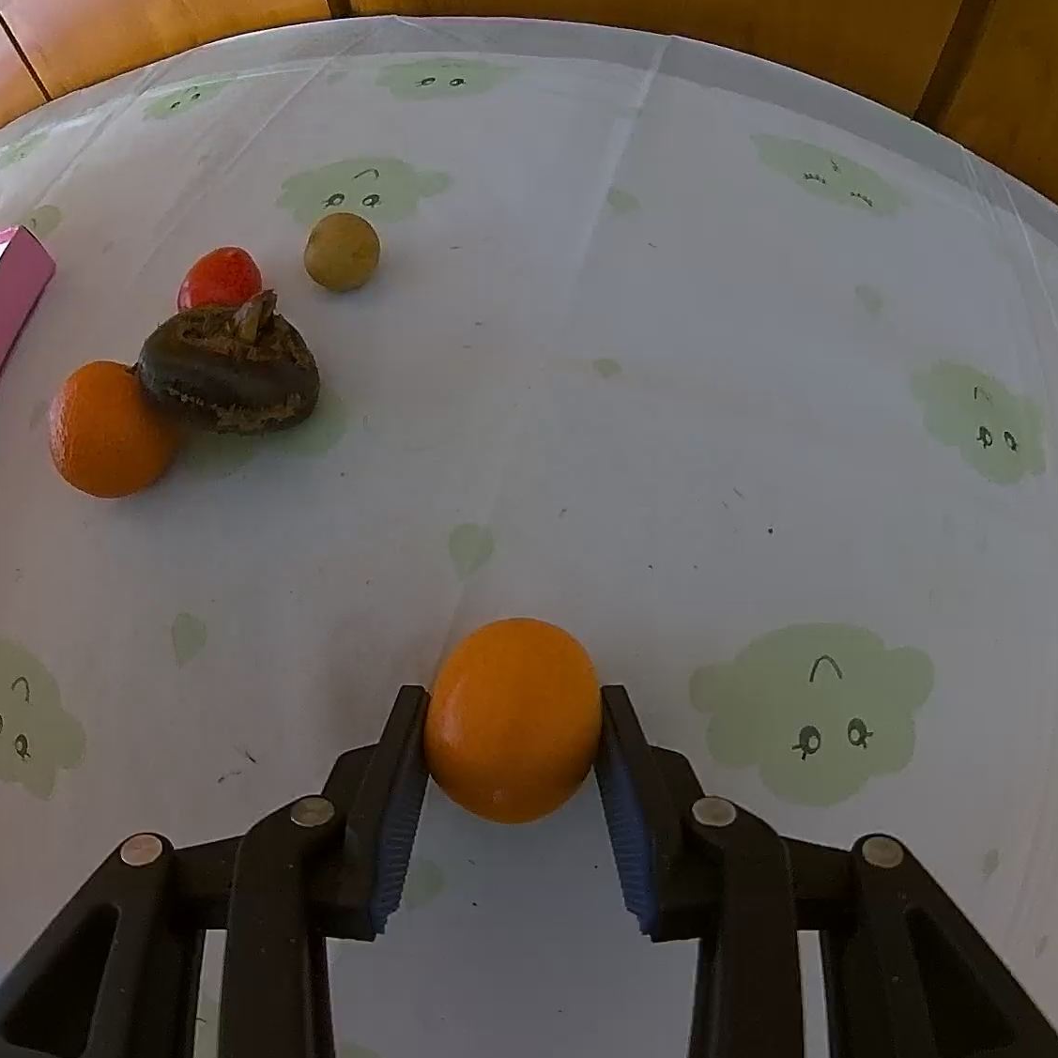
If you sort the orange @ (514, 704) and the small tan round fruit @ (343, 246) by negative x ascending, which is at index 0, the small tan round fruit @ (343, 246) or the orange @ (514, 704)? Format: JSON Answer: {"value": "the orange"}
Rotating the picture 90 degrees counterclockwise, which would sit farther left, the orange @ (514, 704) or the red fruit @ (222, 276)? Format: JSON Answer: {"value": "the red fruit"}
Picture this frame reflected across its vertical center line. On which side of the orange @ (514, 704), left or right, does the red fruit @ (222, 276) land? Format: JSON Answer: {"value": "right"}
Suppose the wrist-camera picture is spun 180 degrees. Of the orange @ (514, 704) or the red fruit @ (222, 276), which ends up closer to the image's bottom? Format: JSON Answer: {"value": "the red fruit"}
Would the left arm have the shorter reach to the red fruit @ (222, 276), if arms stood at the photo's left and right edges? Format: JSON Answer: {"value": "yes"}
